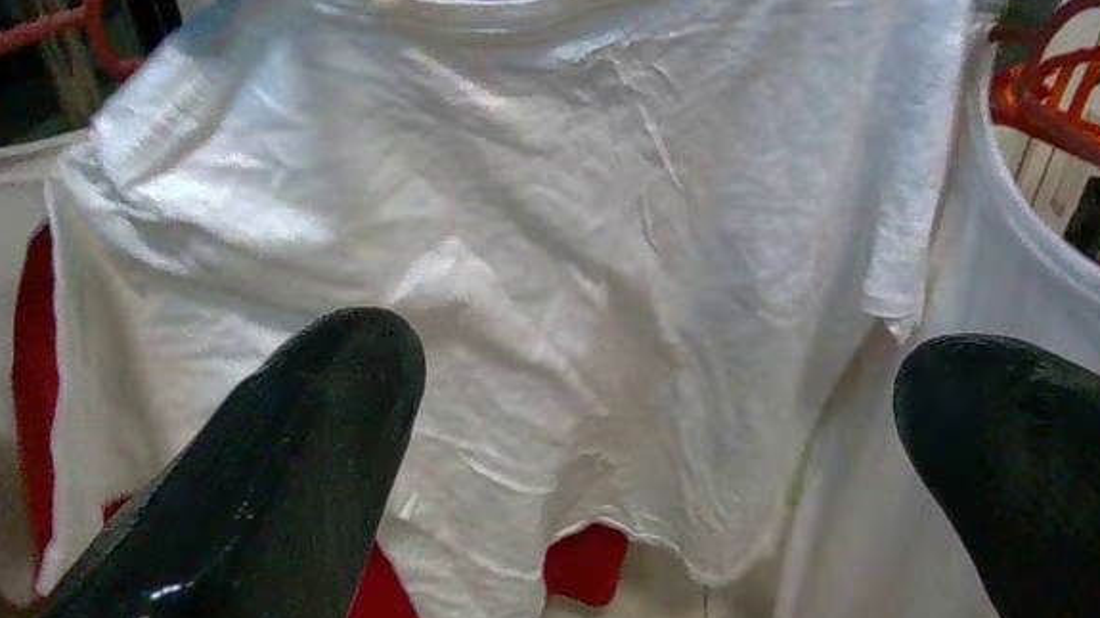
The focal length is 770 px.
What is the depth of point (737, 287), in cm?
47.4
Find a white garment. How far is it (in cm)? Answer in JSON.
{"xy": [639, 196], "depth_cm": 42.3}
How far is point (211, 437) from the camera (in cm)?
7.0
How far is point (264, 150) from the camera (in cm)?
32.7
